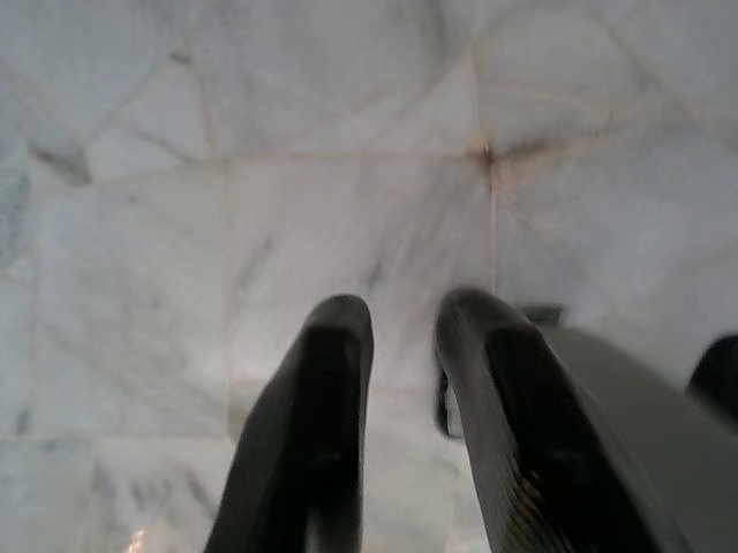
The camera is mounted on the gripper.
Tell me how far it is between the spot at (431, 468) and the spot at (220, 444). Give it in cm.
The distance is about 31.4cm.
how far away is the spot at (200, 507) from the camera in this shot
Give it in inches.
Close to 28.1in.
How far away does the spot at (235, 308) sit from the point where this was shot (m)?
The spot at (235, 308) sits about 0.692m away.
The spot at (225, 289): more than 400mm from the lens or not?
yes
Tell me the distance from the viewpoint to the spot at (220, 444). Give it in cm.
Around 70.3cm.
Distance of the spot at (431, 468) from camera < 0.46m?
no
